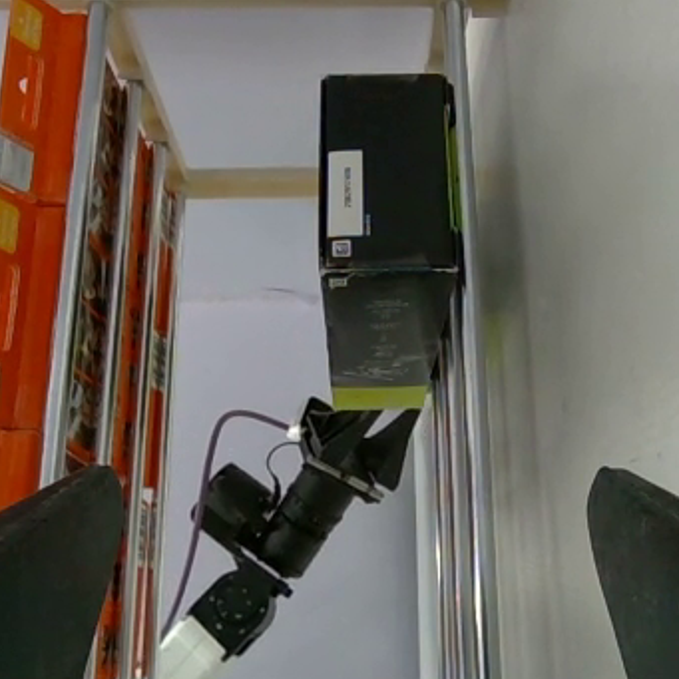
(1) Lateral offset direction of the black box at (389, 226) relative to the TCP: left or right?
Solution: Right
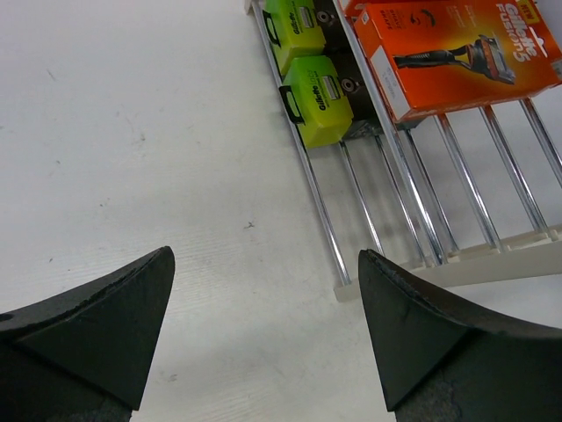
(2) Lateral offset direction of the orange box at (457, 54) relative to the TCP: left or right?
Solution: Right
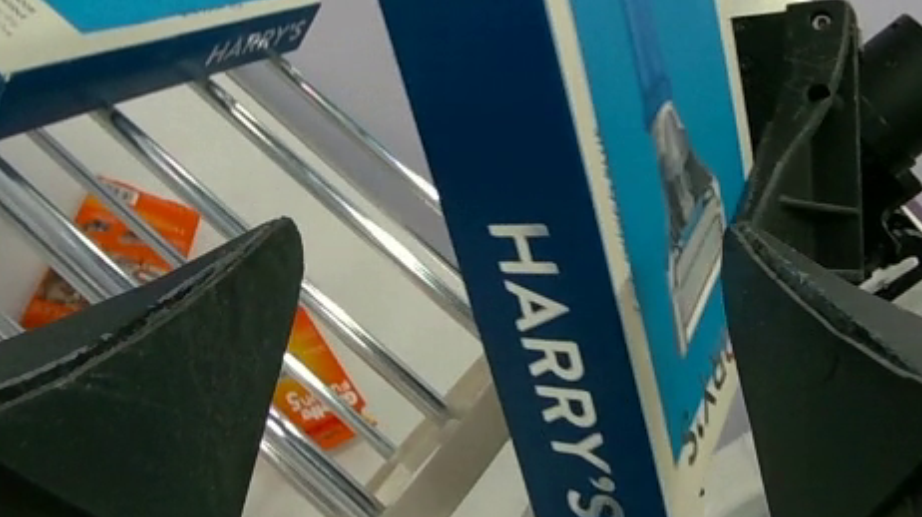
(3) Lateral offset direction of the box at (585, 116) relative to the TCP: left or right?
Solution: Right
